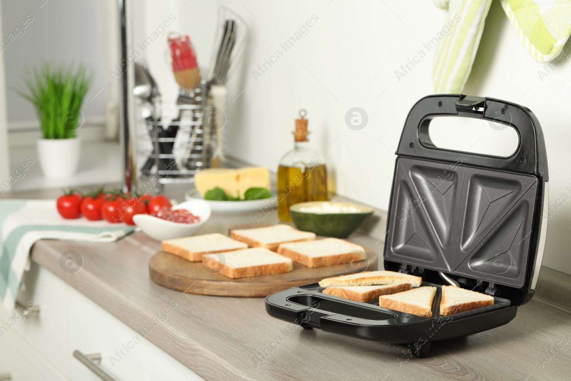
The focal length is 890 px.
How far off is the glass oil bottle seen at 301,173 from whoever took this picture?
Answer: 1.46 meters
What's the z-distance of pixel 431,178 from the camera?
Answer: 1.12 meters
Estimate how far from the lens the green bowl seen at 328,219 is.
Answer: 1.35 meters
